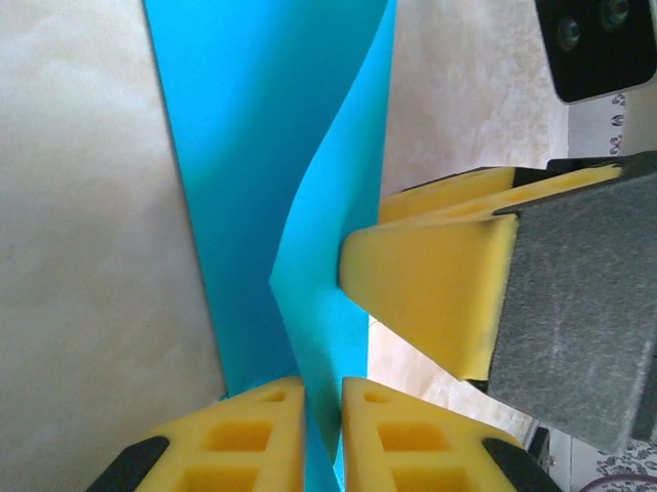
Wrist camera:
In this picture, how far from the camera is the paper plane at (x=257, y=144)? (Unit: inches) Approximately 3.8 in
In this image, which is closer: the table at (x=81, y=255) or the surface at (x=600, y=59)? The table at (x=81, y=255)
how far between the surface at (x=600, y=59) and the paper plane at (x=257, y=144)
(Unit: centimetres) Approximately 10.4 cm
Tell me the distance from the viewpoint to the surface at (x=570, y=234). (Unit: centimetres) Approximately 7.3 cm
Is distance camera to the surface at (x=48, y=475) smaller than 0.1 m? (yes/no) Yes
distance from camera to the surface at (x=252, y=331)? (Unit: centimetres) Approximately 10.1 cm
